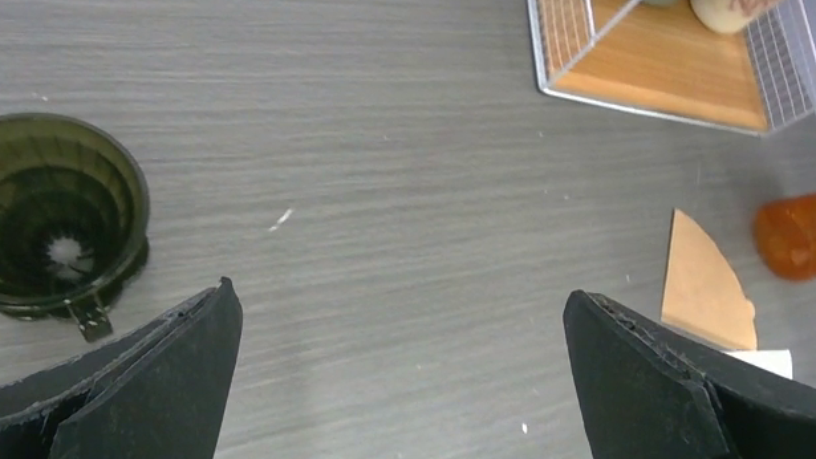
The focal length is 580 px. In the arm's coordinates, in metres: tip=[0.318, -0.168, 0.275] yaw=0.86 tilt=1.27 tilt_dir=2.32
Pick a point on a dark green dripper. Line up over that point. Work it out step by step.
Dark green dripper: pixel (28, 212)
Going straight down, the gripper lands at: (268, 399)
Gap right in the picture ≈ -0.153 m
Gap up in the picture ≈ 0.098 m
Picture right, in the arm's axes = (cos(yaw), sin(yaw)) = (cos(0.86), sin(0.86)) = (0.652, 0.758)
Picture up, in the arm's axes = (-sin(yaw), cos(yaw)) = (-0.758, 0.652)
Move = gap right · picture right + gap up · picture up = -0.153 · (0.652, 0.758) + 0.098 · (-0.758, 0.652) = (-0.174, -0.052) m
New position = tip + move = (0.318, -0.168) + (-0.174, -0.052) = (0.144, -0.220) m
Distance to move = √((-0.174)² + (-0.052)²) = 0.182 m
Lined up to begin with (within 0.02 m)? 0.182 ≥ 0.02, so no
